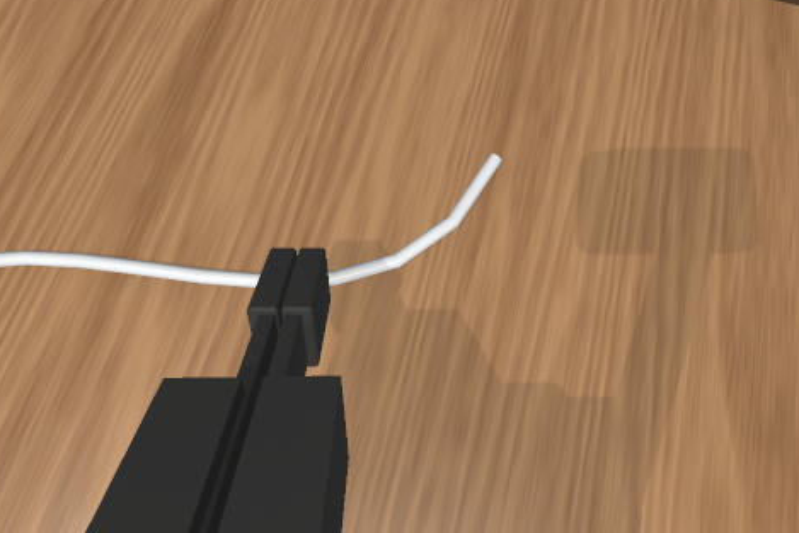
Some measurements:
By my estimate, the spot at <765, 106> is 19 centimeters from the camera.
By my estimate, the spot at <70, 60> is 19 centimeters from the camera.
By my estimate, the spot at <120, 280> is 16 centimeters from the camera.
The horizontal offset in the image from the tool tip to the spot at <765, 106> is 15 centimeters right.
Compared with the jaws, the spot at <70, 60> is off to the left.
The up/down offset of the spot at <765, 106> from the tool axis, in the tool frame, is 2 centimeters up.
